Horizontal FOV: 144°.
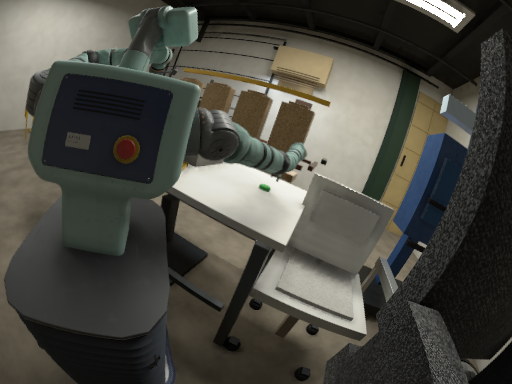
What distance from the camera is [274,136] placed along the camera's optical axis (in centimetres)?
209.7

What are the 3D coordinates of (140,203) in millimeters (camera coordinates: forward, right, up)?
(521, -332, -33)

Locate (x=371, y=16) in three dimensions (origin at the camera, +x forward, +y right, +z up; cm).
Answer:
(250.4, 229.4, 348.6)

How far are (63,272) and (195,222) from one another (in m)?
1.826

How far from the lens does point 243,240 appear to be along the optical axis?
78.97 inches

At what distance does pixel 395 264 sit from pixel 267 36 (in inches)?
223.58

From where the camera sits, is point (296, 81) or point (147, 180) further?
point (296, 81)

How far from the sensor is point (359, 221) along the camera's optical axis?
0.951 meters

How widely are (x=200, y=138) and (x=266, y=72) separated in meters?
5.167

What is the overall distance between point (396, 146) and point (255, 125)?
372.0cm

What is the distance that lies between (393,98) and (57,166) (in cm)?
550.4

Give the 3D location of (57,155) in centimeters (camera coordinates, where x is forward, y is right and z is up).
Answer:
(22.7, -33.9, 6.2)

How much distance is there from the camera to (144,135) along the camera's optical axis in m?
0.300

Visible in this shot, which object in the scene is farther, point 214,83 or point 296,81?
point 296,81

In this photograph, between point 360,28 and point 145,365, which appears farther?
point 360,28

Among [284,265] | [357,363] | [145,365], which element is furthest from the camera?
[284,265]

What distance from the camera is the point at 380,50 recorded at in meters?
3.276

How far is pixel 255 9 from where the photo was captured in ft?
12.507

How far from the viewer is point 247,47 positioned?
4.635 meters

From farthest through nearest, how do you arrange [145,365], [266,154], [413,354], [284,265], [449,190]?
[449,190]
[284,265]
[266,154]
[145,365]
[413,354]

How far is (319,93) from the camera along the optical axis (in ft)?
14.318

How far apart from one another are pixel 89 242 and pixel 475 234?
803 millimetres

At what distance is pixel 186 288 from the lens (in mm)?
862
